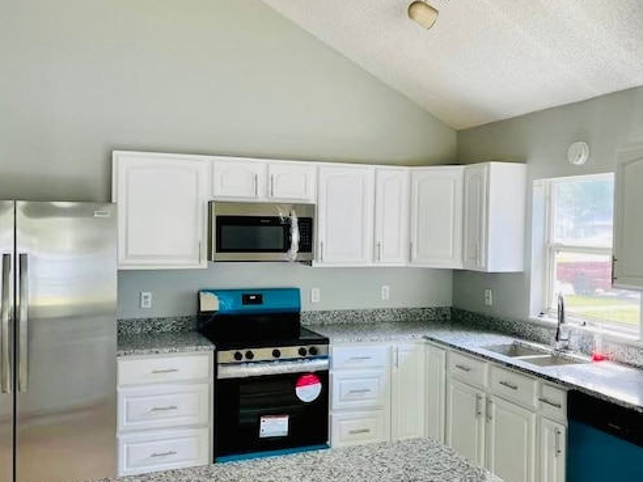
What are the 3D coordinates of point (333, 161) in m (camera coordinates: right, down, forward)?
(0.09, -0.58, 4.48)

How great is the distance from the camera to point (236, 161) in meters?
3.93

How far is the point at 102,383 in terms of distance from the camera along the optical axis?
129 inches

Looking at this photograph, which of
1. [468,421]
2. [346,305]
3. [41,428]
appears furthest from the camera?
[346,305]

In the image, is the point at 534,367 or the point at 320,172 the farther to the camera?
the point at 320,172

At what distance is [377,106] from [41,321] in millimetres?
2778

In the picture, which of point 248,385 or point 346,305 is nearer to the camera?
point 248,385

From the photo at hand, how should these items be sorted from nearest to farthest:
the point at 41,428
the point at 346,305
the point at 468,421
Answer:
the point at 41,428
the point at 468,421
the point at 346,305

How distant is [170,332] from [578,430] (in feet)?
8.37

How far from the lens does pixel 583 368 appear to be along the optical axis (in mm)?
3221

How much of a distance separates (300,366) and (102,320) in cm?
123

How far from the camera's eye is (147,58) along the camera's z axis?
4000 mm

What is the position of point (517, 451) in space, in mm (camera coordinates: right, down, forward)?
(1054, 1128, 3272)

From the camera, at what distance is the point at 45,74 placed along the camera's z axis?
3.79 metres

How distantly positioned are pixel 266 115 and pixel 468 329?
212cm

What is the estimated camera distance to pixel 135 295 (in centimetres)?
403

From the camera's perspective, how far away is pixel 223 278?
427 centimetres

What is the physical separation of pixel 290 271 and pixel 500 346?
1.55 m

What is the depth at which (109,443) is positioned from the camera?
332 cm

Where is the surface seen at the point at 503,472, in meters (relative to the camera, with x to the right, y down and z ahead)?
(1.01, 1.29, 3.40)

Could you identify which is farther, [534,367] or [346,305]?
[346,305]

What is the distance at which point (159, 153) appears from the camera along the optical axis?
12.4 ft

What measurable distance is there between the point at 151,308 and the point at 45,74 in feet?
5.33
